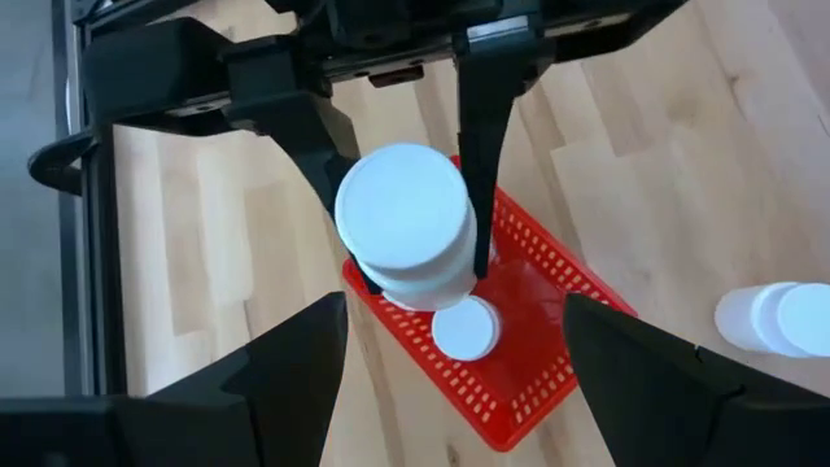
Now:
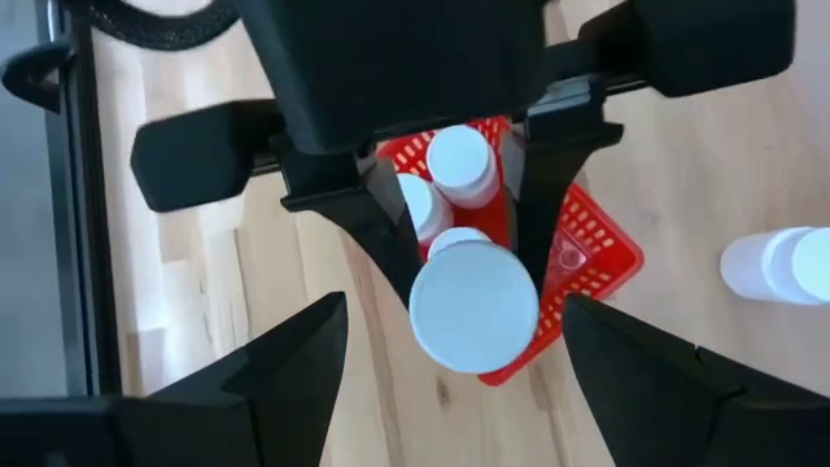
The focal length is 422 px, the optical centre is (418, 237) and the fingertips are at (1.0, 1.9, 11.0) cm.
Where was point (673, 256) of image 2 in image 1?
[669, 310]
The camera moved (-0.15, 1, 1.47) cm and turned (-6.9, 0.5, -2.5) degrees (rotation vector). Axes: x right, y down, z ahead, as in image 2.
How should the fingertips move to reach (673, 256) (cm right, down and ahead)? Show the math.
Same point in image 1: (669, 310)
Lens distortion: small
With the camera's turn undone = (669, 310) rotated by (6.9, -0.5, 2.5) degrees = (658, 269)
Shift in x = 658 − 673 = -15 px
Pixels from centre = 658 − 418 = 240 px
Depth = (focal length × move right − pixels from centre × move ahead) / shift = (422 × (-0.15) − 240 × 1.47) / (-15) = (-63.3 − 352.8) / (-15) = -416.1 / (-15) = 27.7 cm
Right of the camera ≈ 16.9 cm
Down from the camera ≈ 1.2 cm
From the fingertips = (right, down, depth) − fingertips = (16.9, 1.2, 27.7) − (1.0, 1.9, 11.0) = (15.9, -0.7, 16.7) cm
Between the fingers? no
